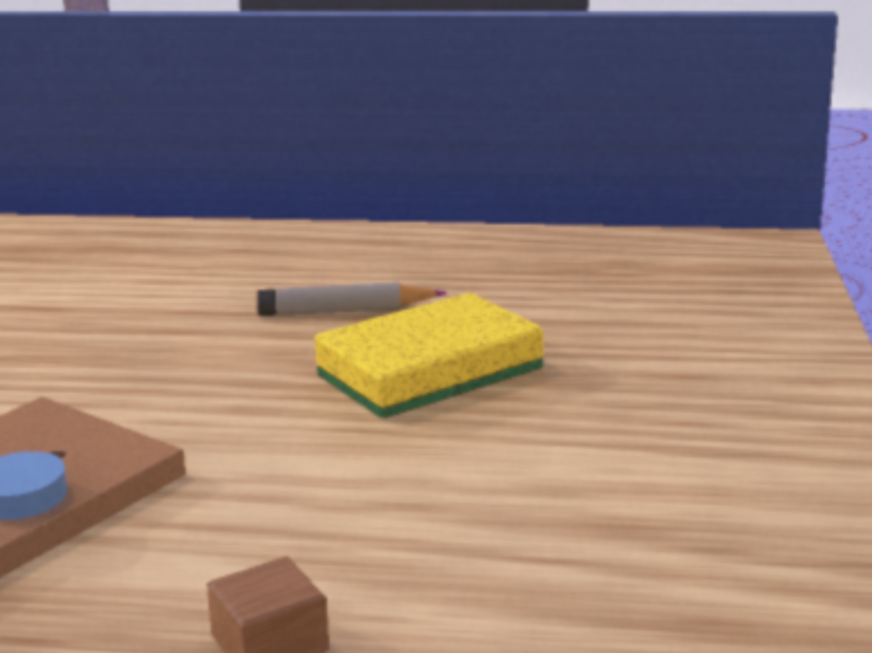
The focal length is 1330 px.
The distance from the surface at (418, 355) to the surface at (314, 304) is 13.3 centimetres.
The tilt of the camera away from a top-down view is 67 degrees.
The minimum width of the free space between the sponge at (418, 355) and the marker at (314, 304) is 4.2 centimetres.
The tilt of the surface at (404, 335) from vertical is 90 degrees.
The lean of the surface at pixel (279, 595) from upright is 89 degrees.
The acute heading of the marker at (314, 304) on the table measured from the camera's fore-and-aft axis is 85 degrees.
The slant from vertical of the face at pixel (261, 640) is 0 degrees.
